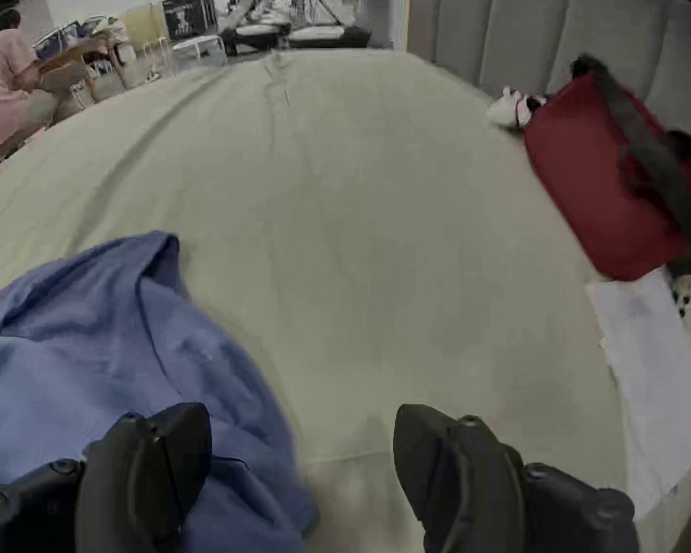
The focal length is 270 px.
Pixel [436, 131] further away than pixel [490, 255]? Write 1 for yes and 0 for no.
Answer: 1
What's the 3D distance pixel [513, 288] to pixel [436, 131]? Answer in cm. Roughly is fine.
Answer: 21
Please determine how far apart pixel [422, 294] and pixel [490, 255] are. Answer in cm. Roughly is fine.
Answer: 7
